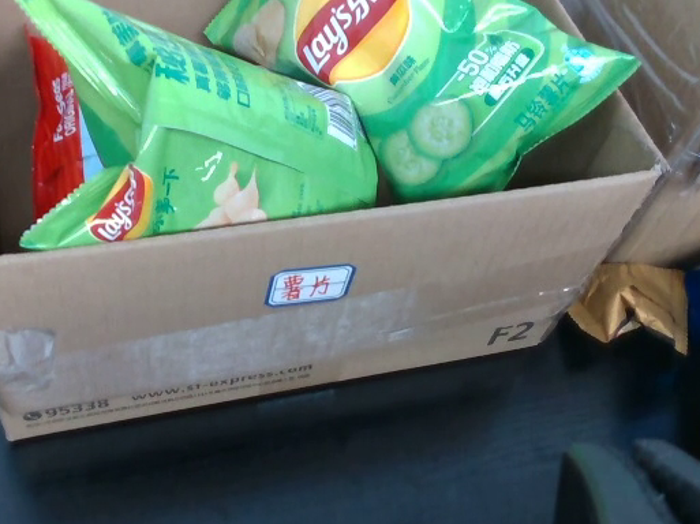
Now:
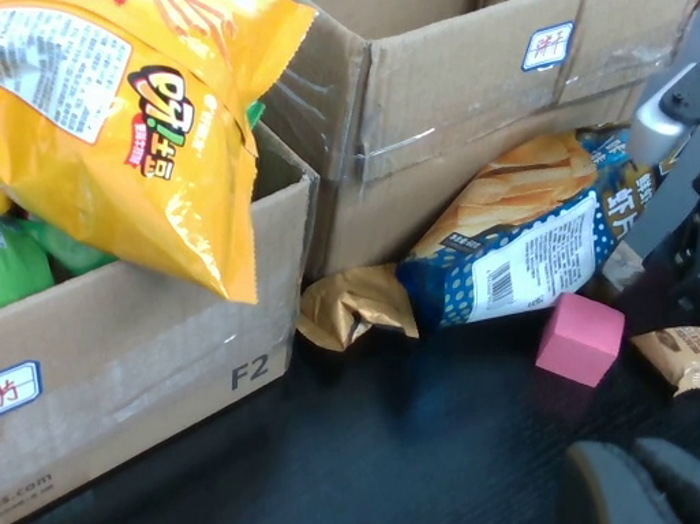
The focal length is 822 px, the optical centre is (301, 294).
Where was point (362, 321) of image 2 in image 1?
[633, 319]
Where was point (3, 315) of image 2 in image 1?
[350, 219]
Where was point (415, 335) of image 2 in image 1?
[683, 351]
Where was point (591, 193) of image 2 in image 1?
out of view
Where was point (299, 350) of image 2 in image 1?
[559, 327]
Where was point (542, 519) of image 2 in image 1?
out of view
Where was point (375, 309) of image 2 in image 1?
[652, 312]
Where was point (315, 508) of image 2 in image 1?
[537, 483]
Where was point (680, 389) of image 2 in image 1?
out of view
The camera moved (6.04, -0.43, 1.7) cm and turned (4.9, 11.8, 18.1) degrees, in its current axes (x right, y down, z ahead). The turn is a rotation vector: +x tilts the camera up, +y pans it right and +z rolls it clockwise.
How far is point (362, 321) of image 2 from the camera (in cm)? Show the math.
Match in image 1: (633, 319)
Lens distortion: small
With the camera's turn undone = (633, 319) rotated by (-4.9, -11.8, -18.1) degrees = (454, 312)
Shift in x = 454 - 362 = 92 px
Pixels from centre = 454 - 301 = 153 px
Depth = (focal length × move right - pixels from centre × move ahead) / shift = (822 × 6.04 - 153 × 1.7) / 92 = (4964.88 - 260.1) / 92 = 4704.78 / 92 = 51.1 cm
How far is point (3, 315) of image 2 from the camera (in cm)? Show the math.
Match in image 1: (350, 219)
Lens distortion: small
With the camera's turn undone = (350, 219) rotated by (-4.9, -11.8, -18.1) degrees = (168, 303)
Shift in x = 168 - 3 = 165 px
Pixels from centre = 168 - 301 = -133 px
Depth = (focal length × move right - pixels from centre × move ahead) / shift = (822 × 6.04 - (-133) × 1.7) / 165 = (4964.88 - (-226.1)) / 165 = 5190.98 / 165 = 31.5 cm
